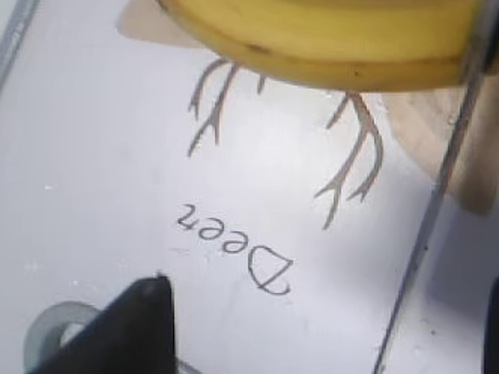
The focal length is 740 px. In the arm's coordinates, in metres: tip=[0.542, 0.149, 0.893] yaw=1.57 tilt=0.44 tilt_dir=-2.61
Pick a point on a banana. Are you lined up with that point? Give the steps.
Banana: pixel (301, 32)
Where the gripper would land: (411, 245)
Gap right in the image ≈ -0.028 m
Gap up in the image ≈ 0.065 m
Image right, in the arm's axes = (cos(yaw), sin(yaw)) = (cos(1.57), sin(1.57)) = (0.001, 1.000)
Image up, in the arm's axes = (-sin(yaw), cos(yaw)) = (-1.000, 0.001)
Move = gap right * image right + gap up * image up = -0.028 * (0.001, 1.000) + 0.065 * (-1.000, 0.001) = (-0.065, -0.028) m
New position = tip + move = (0.542, 0.149) + (-0.065, -0.028) = (0.477, 0.121) m
Length of the move = sqrt((-0.065)^2 + (-0.028)^2) = 0.071 m
Lined up (within 0.02 m)? 0.071 >= 0.02, so no
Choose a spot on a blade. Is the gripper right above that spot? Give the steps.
Blade: pixel (487, 29)
Where the gripper would land: (411, 245)
Gap right in the image ≈ 0.025 m
Gap up in the image ≈ 0.065 m
Image right, in the arm's axes = (cos(yaw), sin(yaw)) = (cos(1.57), sin(1.57)) = (0.001, 1.000)
Image up, in the arm's axes = (-sin(yaw), cos(yaw)) = (-1.000, 0.001)
Move = gap right * image right + gap up * image up = 0.025 * (0.001, 1.000) + 0.065 * (-1.000, 0.001) = (-0.065, 0.025) m
New position = tip + move = (0.542, 0.149) + (-0.065, 0.025) = (0.477, 0.174) m
Length of the move = sqrt((-0.065)^2 + 0.025^2) = 0.070 m
Lined up (within 0.02 m)? 0.070 >= 0.02, so no
